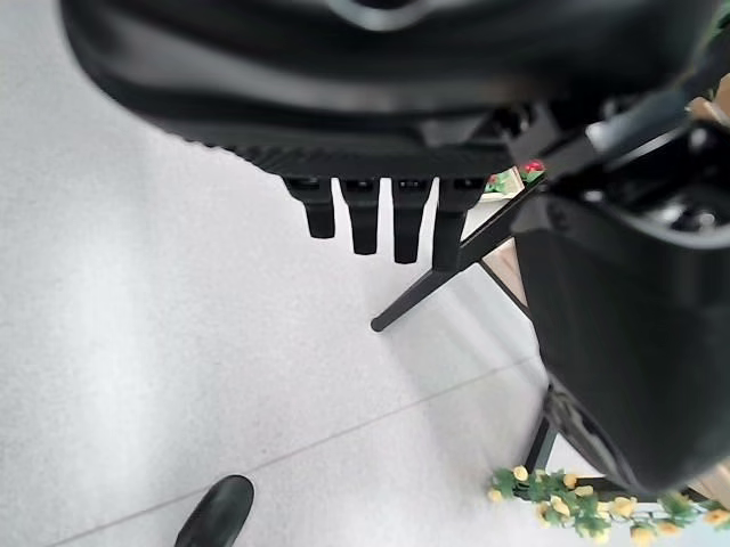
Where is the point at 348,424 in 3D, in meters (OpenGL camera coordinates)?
(-0.055, -0.234, -0.584)

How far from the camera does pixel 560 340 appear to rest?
68 mm

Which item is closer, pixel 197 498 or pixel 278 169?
pixel 278 169

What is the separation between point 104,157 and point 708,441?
2.545 ft

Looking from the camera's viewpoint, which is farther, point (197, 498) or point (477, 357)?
point (477, 357)

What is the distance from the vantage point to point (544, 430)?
780mm

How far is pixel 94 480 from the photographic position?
41.7 cm

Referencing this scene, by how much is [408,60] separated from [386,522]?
643mm

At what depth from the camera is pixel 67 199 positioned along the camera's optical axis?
1.738 feet

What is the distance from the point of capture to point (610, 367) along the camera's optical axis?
0.061 metres

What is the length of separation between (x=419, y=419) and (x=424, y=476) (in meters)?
0.093

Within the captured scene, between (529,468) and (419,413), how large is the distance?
27.2 centimetres

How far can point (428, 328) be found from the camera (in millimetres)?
768

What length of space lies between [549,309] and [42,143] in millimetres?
778

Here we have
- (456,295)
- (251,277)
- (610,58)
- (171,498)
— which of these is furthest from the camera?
(456,295)

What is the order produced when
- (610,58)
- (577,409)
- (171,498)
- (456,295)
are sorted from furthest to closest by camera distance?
(456,295), (171,498), (577,409), (610,58)

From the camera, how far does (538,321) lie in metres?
0.073

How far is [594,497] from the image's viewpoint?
54.7 centimetres

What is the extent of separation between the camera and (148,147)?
631 mm

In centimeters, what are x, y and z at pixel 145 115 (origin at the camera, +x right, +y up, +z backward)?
(-3.7, 2.7, -5.5)

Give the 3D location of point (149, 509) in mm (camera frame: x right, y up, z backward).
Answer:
(-287, -279, -430)

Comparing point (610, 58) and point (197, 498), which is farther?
point (197, 498)

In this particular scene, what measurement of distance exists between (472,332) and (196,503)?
0.626 m
